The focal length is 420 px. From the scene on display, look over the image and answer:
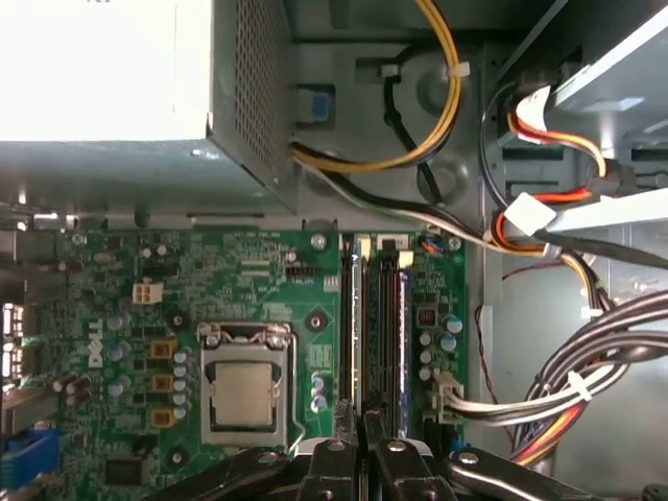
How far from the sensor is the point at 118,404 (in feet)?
0.743

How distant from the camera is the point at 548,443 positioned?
17.0 cm

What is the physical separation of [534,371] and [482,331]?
0.039 metres

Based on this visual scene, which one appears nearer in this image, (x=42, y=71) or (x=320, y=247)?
(x=42, y=71)

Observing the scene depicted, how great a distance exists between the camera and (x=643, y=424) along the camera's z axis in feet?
0.781

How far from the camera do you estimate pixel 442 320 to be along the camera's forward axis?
220mm

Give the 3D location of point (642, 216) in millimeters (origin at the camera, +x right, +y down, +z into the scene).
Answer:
(84, -11, 111)

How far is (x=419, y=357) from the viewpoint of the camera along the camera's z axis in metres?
0.215

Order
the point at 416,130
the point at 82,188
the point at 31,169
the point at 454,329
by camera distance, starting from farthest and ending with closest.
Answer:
the point at 416,130, the point at 454,329, the point at 82,188, the point at 31,169

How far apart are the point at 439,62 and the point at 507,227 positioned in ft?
0.351

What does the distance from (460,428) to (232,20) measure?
208 millimetres

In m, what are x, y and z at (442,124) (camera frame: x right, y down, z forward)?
(0.045, -0.055, 0.172)

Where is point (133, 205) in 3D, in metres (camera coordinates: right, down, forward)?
(-0.095, -0.024, 0.197)

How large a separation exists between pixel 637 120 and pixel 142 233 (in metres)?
0.250

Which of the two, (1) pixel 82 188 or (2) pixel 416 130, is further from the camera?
(2) pixel 416 130

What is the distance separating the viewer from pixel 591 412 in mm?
239

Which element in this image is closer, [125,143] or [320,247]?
[125,143]

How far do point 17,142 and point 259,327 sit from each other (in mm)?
153

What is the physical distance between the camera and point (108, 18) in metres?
0.083

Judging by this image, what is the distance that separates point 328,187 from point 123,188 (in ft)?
0.374

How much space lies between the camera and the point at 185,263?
0.744 ft

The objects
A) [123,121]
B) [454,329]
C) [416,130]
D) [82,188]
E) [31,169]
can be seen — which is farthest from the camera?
[416,130]

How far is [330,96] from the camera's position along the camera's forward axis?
0.776 feet
